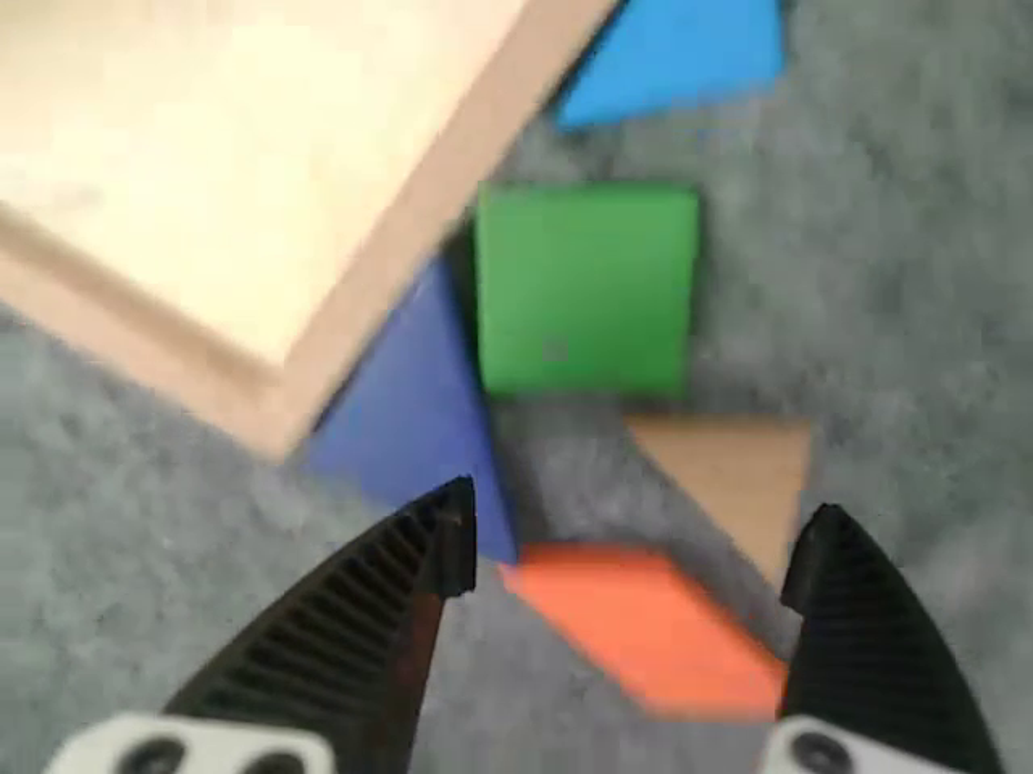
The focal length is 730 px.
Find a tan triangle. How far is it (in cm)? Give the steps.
Position in the image: (733, 474)
Opposite edges: (699, 505), (789, 419)
Apparent size = √((789 - 699)² + (505 - 419)²) = 124 px
True size ≈ 2.4 cm
Depth = focal length × true size / apparent size = 730 × 2.4 / 124 = 14.1 cm
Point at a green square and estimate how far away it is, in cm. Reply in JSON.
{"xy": [588, 287], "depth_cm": 12.3}
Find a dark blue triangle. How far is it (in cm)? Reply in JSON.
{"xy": [412, 413], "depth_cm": 13.2}
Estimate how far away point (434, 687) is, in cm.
16.7
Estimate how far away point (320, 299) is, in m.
0.126
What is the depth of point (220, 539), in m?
0.153
